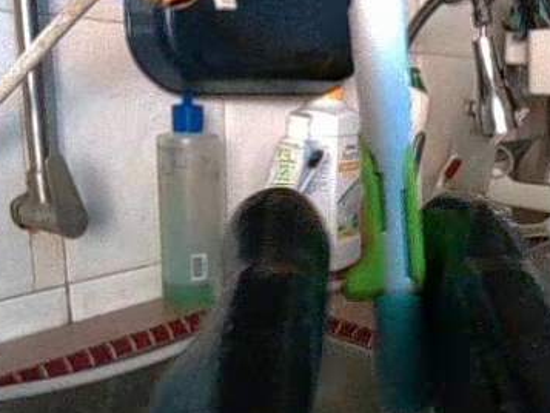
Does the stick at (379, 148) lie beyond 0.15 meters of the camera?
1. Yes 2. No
2
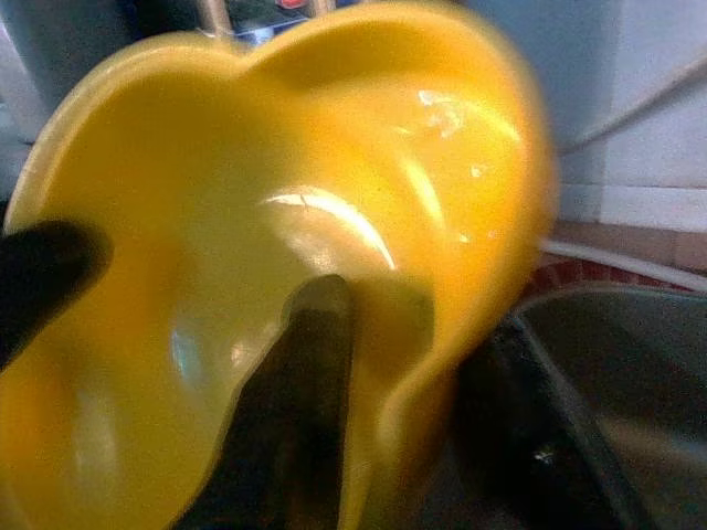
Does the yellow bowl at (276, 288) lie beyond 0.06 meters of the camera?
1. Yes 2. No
1
